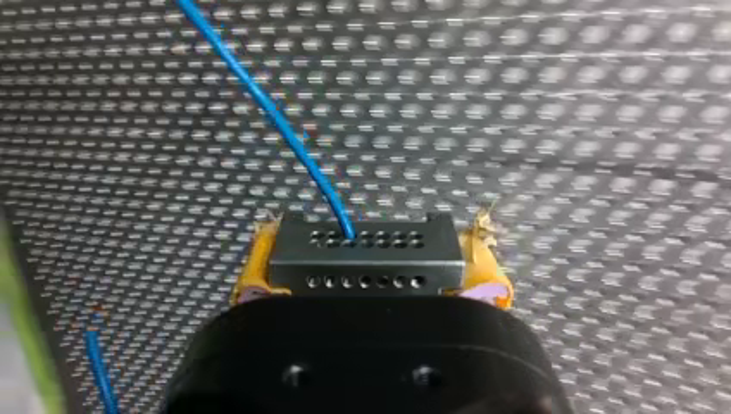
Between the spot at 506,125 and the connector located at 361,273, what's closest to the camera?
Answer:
The connector located at 361,273.
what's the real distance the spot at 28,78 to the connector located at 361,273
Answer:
42.3 cm.
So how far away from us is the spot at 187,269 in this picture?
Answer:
44.3 cm.
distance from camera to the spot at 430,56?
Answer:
30.2 cm.
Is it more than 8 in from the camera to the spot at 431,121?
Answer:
Yes.
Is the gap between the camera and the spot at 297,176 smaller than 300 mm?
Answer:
No.
